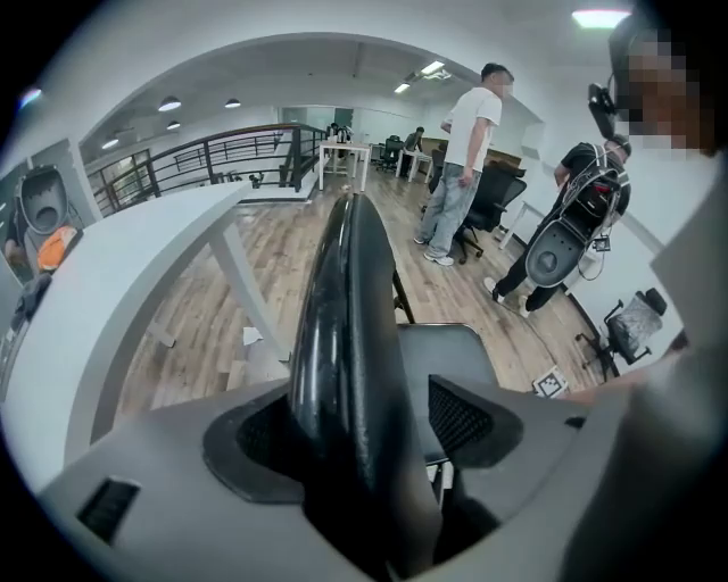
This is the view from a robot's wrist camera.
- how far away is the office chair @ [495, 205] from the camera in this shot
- 1.26 metres
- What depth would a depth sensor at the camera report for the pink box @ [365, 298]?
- I can't answer that: there isn't a pink box in the photo.
